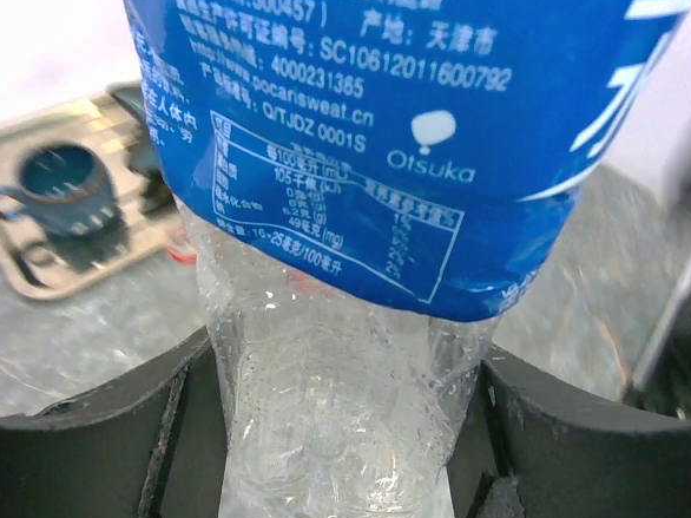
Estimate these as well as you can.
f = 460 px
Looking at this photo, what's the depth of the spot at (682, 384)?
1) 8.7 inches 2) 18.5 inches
2
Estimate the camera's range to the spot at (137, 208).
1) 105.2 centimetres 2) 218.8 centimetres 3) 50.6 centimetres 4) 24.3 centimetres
3
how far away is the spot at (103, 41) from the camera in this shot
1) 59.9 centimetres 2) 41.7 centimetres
1
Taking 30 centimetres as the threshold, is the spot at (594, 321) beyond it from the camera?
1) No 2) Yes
2
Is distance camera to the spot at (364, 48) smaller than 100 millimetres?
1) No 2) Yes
2
